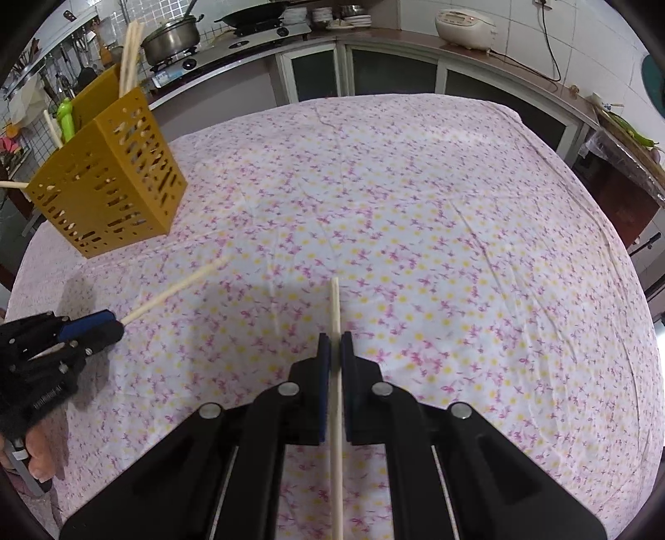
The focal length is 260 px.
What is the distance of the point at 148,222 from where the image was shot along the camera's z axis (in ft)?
0.60

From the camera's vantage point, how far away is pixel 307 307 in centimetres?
15.0

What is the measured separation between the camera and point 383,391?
0.08 meters

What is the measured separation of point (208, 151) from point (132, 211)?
0.13 m

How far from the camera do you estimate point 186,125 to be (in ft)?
2.44

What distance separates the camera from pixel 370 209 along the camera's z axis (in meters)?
0.18

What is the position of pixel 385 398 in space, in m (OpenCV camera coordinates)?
(0.017, 0.040, 0.073)

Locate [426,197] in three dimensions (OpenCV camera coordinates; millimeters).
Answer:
(74, -59, 187)

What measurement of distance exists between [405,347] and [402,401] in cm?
6.4

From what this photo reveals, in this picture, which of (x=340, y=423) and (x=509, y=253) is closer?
(x=340, y=423)

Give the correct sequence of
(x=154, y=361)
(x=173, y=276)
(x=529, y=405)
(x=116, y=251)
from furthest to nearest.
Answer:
1. (x=116, y=251)
2. (x=173, y=276)
3. (x=154, y=361)
4. (x=529, y=405)

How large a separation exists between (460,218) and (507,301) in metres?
0.07

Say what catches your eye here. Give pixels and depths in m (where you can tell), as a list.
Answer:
- rice cooker (464, 25)
- pale chopstick (179, 286): 0.166 m
- pot (170, 37)
- flowered tablecloth (415, 207): 0.182 m
- yellow slotted utensil holder (112, 187)

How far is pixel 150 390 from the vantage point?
0.13 meters

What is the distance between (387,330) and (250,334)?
0.08m

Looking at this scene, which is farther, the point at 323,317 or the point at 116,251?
the point at 116,251

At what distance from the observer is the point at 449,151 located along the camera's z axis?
219mm

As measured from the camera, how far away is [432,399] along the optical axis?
115mm
